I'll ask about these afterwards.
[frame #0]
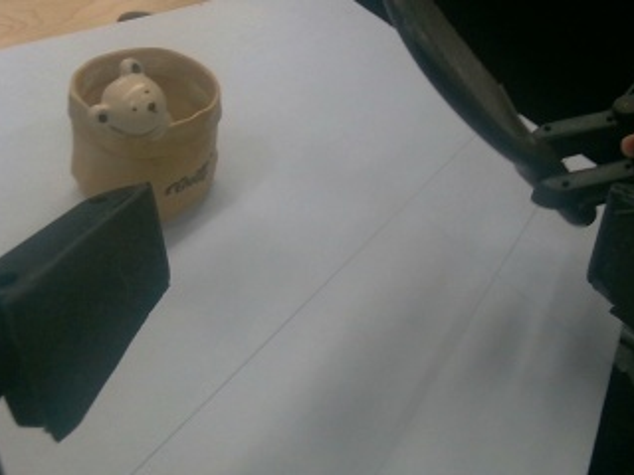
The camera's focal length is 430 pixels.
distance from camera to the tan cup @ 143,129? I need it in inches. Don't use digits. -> Eight inches.
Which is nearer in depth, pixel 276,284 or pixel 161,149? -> Pixel 161,149.
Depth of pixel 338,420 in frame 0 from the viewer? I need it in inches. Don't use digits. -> Nine inches.
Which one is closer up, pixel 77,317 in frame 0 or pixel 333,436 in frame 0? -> Pixel 77,317 in frame 0.
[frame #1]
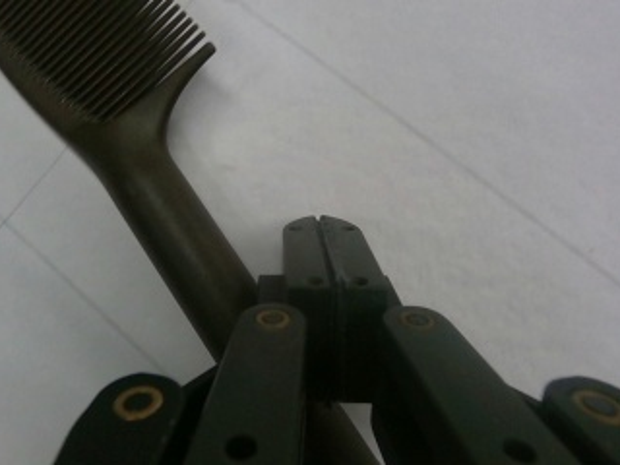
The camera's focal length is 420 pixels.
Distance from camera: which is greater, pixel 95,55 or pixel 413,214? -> Pixel 413,214.
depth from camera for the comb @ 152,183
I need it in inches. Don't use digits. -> Three inches.
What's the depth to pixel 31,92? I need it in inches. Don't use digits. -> Four inches.
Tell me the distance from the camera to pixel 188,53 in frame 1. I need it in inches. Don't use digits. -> Four inches.
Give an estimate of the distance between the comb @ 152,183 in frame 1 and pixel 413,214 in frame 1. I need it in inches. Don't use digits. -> Three inches.
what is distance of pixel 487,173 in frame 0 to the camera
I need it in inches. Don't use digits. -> Sixteen inches.
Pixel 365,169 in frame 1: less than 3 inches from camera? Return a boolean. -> False
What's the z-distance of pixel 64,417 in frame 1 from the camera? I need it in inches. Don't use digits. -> Four inches.
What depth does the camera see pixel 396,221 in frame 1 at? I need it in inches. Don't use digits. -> Four inches.
